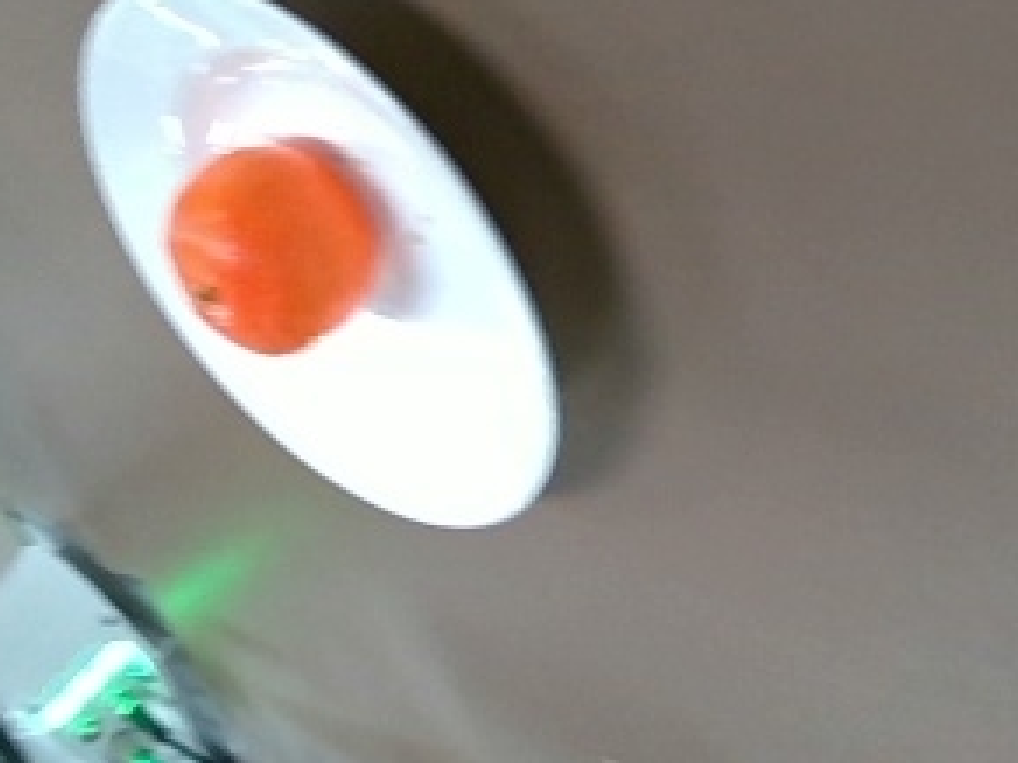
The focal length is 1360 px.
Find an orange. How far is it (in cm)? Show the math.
Pixel: (278, 246)
Edges: (190, 296), (365, 186)
Size in pixels = √((365 - 190)² + (296 - 186)²) = 207 px
Physical size ≈ 7.0 cm
Distance from the camera = focal length · physical size / size in pixels = 1360 · 7.0 / 207 = 46.0 cm
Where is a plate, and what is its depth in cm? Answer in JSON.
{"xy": [421, 404], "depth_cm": 50.5}
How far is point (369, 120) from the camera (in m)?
0.43
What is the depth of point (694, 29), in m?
0.34
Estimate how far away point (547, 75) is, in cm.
38.5
